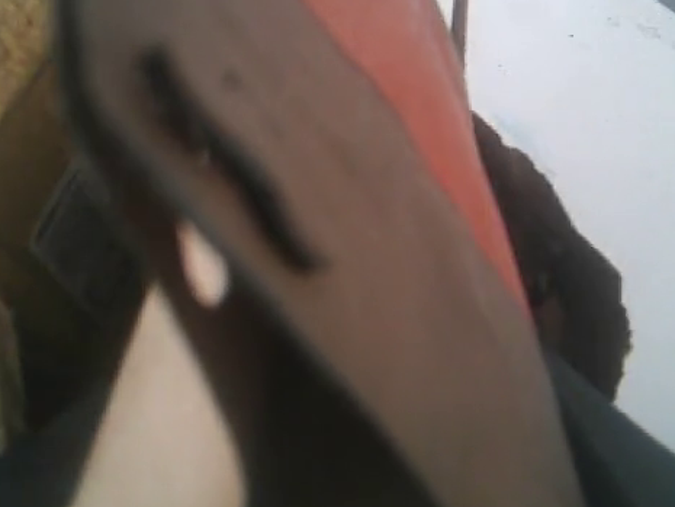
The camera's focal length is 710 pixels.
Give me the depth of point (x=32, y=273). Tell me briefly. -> Point (x=32, y=273) appears at a camera distance of 0.148 meters.
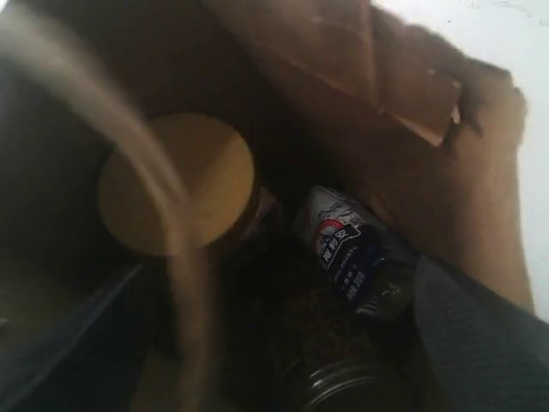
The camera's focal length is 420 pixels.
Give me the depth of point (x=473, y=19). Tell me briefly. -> Point (x=473, y=19) appears at a camera distance of 0.478 meters.
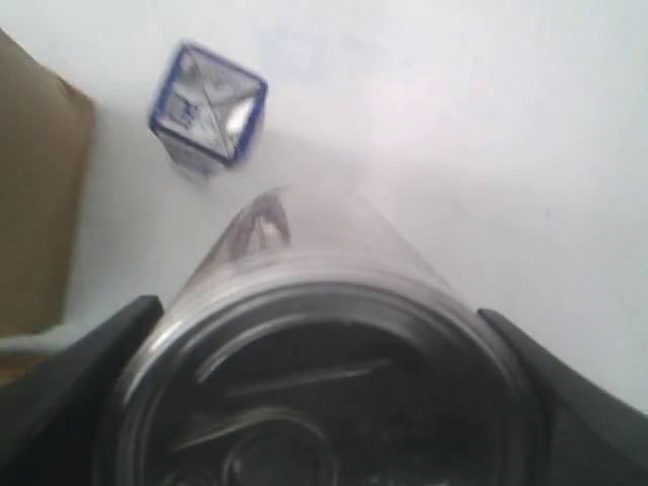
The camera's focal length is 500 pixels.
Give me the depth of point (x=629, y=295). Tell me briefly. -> Point (x=629, y=295) appears at a camera distance of 0.345 meters.
